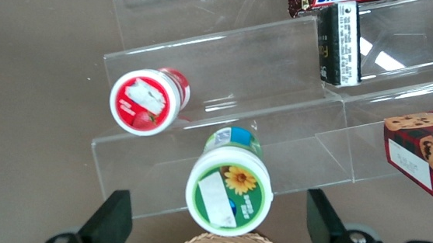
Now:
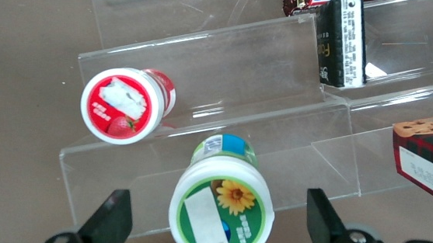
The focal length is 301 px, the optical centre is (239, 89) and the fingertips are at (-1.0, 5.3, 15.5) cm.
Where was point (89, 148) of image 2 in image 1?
[117, 138]
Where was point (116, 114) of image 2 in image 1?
[139, 110]
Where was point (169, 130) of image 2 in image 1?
[185, 123]
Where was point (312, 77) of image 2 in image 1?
[314, 74]
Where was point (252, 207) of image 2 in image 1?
[254, 189]
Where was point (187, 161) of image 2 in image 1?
[201, 150]
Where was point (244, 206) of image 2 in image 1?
[247, 188]
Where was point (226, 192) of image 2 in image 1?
[232, 176]
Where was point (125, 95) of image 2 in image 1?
[147, 93]
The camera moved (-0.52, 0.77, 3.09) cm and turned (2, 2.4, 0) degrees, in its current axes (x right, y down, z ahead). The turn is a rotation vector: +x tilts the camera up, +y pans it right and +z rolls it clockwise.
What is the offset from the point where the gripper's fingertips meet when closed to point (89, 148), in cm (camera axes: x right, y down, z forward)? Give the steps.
In image 1: (117, 138)
Lens distortion: small
Corrected for the turn = (117, 138) rotated by (-2, -2.4, 0) degrees = (101, 150)
Shift in x = 101 − 89 = 12 px
Pixels from centre = 101 − 239 = -138 px
Depth = (focal length × move right − pixels from centre × move ahead) / shift = (301 × (-0.52) − (-138) × 3.09) / 12 = (-156.52 − (-426.42)) / 12 = 269.9 / 12 = 22.5 cm
Right of the camera = (x − centre x) × depth / focal length = (89 − 239) × 22.5 / 301 = -11.2 cm
Down from the camera = (y − centre y) × depth / focal length = (148 − 89) × 22.5 / 301 = 4.4 cm
From the fingertips = (right, down, depth) − fingertips = (-11.2, 4.4, 22.5) − (-1.0, 5.3, 15.5) = (-10.2, -0.9, 7.0) cm
Would the fingertips close on that exact spot? no
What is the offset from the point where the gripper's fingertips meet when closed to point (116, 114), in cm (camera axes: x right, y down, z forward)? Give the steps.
In image 1: (139, 110)
Lens distortion: small
Corrected for the turn = (139, 110) rotated by (-2, -2.4, 0) degrees = (124, 121)
Shift in x = 124 − 116 = 8 px, too small to triangulate
Depth ≈ 20.7 cm
Right of the camera = (x − centre x) × depth / focal length = (116 − 239) × 20.7 / 301 = -8.5 cm
Down from the camera = (y − centre y) × depth / focal length = (114 − 89) × 20.7 / 301 = 1.7 cm
From the fingertips = (right, down, depth) − fingertips = (-8.5, 1.7, 20.7) − (-1.0, 5.3, 15.5) = (-7.5, -3.6, 5.2) cm
Would the fingertips close on that exact spot? no
